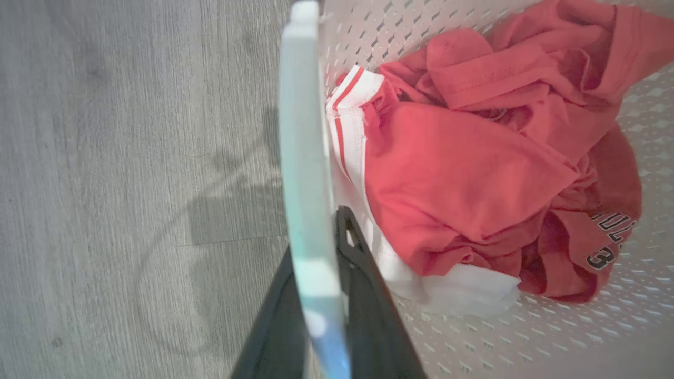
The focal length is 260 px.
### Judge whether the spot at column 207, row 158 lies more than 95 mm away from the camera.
Yep

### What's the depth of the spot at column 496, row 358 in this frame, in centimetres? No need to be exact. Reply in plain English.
Along the camera's viewing axis, the spot at column 496, row 358 is 15 cm out.

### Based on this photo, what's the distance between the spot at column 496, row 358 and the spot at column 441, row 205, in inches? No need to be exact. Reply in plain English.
A string stretched from the spot at column 496, row 358 to the spot at column 441, row 205 would measure 4 in.

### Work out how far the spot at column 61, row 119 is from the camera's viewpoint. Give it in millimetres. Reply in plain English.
Along the camera's viewing axis, the spot at column 61, row 119 is 219 mm out.

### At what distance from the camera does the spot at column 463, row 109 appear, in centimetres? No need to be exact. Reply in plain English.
The spot at column 463, row 109 appears at a camera distance of 17 cm.

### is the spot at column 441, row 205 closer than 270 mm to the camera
Yep

